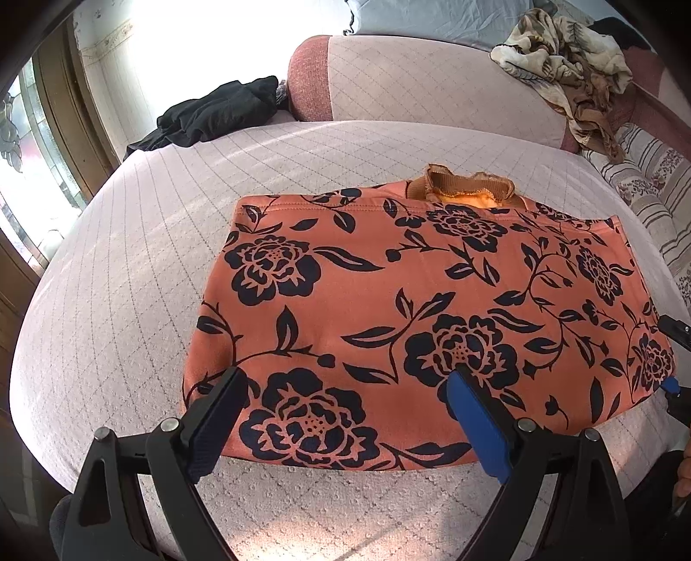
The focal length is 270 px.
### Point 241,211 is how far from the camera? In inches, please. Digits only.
9.3

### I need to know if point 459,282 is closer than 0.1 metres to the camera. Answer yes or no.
No

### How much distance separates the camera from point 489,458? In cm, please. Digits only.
6.5

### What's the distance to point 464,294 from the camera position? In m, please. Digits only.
0.176

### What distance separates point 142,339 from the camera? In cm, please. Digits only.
18.5

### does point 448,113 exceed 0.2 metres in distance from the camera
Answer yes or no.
Yes

